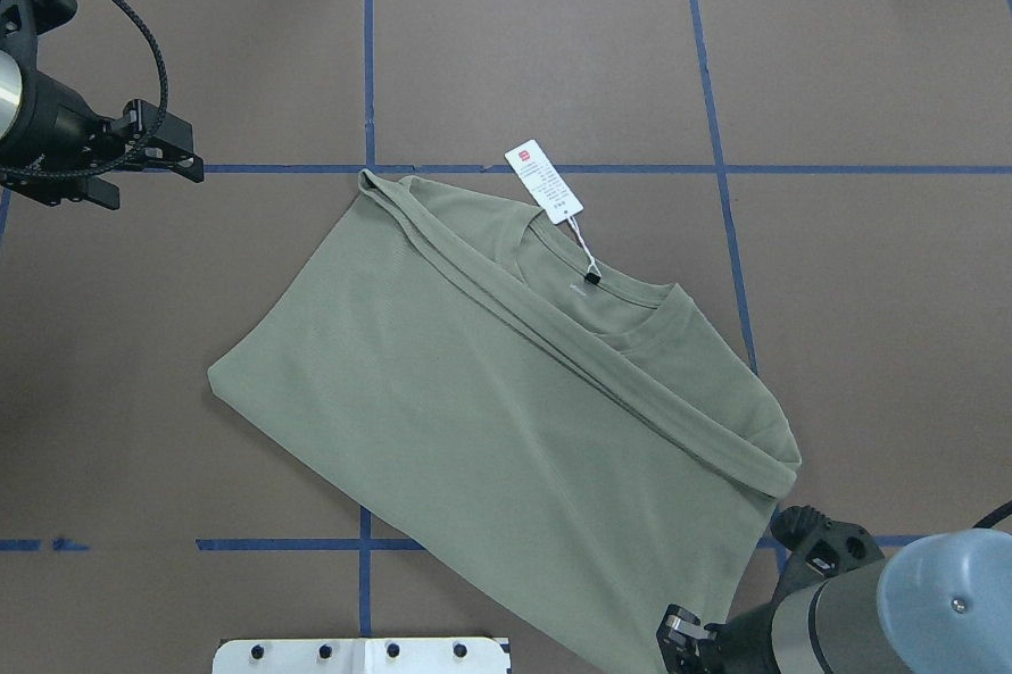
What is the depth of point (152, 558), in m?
0.750
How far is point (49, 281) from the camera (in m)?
0.849
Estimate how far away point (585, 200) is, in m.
0.889
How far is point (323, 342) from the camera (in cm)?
80.5
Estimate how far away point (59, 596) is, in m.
0.736
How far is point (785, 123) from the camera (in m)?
0.929
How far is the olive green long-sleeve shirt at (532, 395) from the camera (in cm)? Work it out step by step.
Edge pixels: (305, 237), (760, 553)
Actual size ≈ 54.4 cm
Size in pixels = √((760 − 305)² + (553 − 237)²) = 554 px
Focal length ≈ 800 px
Depth = focal length × actual size / size in pixels = 800 × 54.4 / 554 = 78.6 cm
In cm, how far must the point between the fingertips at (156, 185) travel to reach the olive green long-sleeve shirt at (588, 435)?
47.6
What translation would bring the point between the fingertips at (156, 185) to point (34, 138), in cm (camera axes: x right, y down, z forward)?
-3.6, -1.7, -15.5
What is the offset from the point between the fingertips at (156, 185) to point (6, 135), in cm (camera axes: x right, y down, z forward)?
-4.9, -1.6, -16.7
